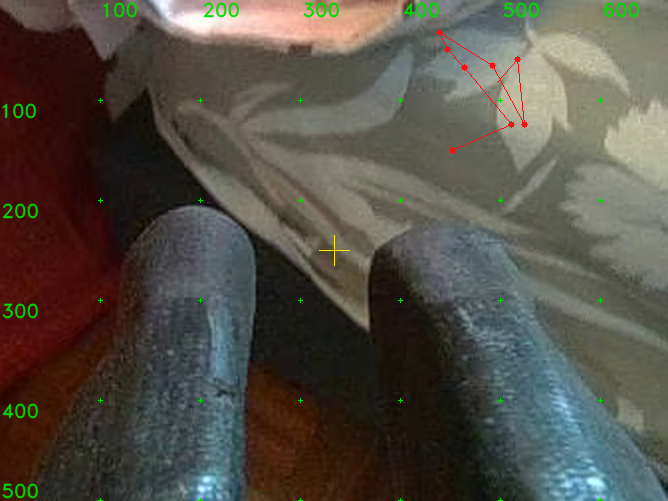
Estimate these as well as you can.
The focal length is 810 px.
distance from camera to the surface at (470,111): 0.364 m
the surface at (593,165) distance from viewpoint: 0.351 m
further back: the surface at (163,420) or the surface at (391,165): the surface at (391,165)
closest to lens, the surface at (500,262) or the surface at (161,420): the surface at (161,420)
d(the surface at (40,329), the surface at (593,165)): 0.503 m
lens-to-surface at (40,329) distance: 0.679 m
